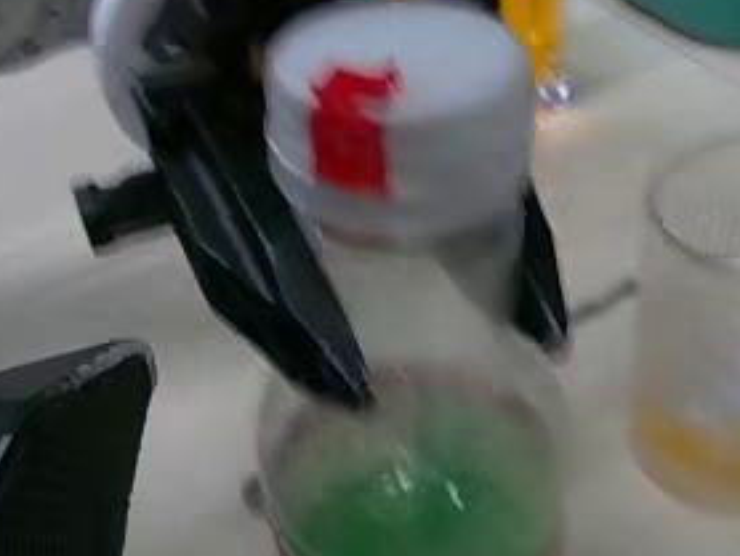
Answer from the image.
Question: How much more depth does the spot at (158, 17) have than the spot at (264, 331) in inches?
Answer: 1.7 in

Question: How much more depth does the spot at (658, 131) have than the spot at (320, 155) in inches?
Answer: 13.5 in

Question: How much more depth does the spot at (344, 216) have than the spot at (81, 397) in inches?
Answer: 2.1 in

Question: From this vantage point, how far off is the spot at (661, 397) in inches?
Answer: 11.8 in

